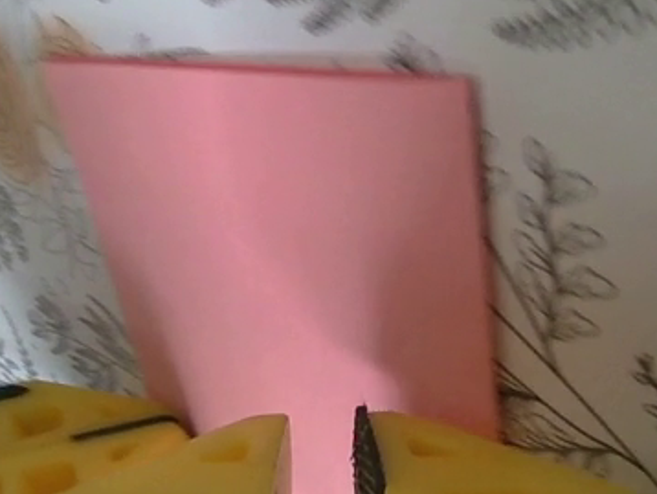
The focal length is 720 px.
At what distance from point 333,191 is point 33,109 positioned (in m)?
0.085

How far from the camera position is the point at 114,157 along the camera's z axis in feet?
0.428

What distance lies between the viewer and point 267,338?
0.121 metres

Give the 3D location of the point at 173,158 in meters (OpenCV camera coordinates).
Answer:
(-0.025, -0.014, 0.116)

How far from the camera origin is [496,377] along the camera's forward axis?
3.48 inches

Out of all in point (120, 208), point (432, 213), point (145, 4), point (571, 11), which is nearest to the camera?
point (571, 11)

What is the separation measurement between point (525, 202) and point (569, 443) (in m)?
0.030

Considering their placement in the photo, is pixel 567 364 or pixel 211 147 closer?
pixel 567 364

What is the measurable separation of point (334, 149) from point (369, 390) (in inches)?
1.48

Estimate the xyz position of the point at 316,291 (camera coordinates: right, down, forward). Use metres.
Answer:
(-0.002, 0.006, 0.105)

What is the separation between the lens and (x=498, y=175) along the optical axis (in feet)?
0.245

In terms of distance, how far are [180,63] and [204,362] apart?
0.200 ft

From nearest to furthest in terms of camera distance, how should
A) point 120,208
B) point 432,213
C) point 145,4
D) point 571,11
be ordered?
point 571,11 < point 432,213 < point 145,4 < point 120,208

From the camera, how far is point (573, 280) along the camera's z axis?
7.4 centimetres

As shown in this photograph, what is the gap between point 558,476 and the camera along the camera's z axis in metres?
0.074

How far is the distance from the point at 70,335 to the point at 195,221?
8.7 cm

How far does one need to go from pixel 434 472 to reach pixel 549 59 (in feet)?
0.139

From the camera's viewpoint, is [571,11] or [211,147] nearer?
[571,11]

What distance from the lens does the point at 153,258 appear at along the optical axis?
0.137m

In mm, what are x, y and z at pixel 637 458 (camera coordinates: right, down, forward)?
(33, 22, 79)

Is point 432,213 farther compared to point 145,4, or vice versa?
point 145,4

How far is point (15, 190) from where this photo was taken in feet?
0.571

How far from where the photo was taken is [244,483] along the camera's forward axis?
2.89 inches
